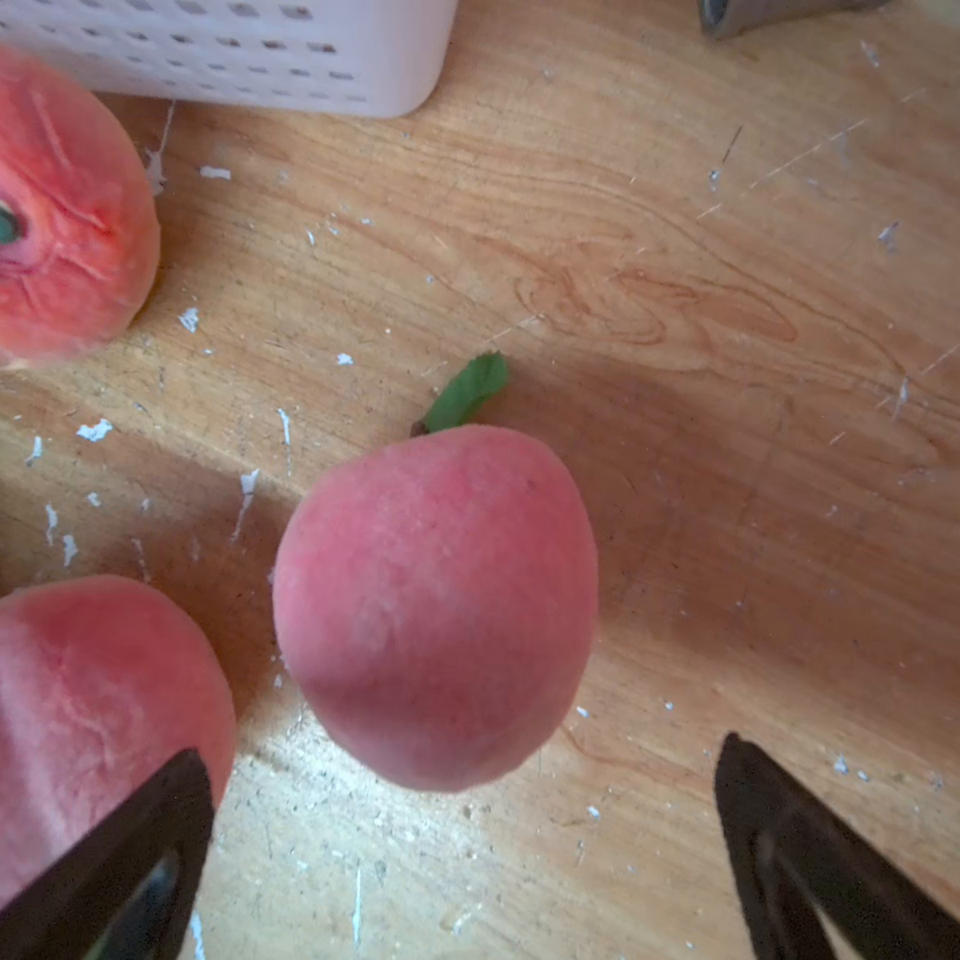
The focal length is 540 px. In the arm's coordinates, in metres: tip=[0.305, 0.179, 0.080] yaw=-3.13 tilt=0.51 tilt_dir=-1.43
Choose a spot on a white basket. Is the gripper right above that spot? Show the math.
White basket: at (314, 54)
Where the gripper would land: (470, 761)
Error right in the image ~ -0.036 m
Error up in the image ~ 0.137 m
Image right, in the arm's axes = (cos(yaw), sin(yaw)) = (cos(-3.13), sin(-3.13)) = (-1.000, -0.012)
Image up, in the arm's axes = (-sin(yaw), cos(yaw)) = (0.012, -1.000)
Move = error right * image right + error up * image up = -0.036 * (-1.000, -0.012) + 0.137 * (0.012, -1.000) = (0.038, -0.137) m
New position = tip + move = (0.305, 0.179) + (0.038, -0.137) = (0.343, 0.042) m
Distance to move = sqrt(0.038**2 + (-0.137)**2) = 0.142 m
Lined up (within 0.02 m)? 0.142 >= 0.02, so no
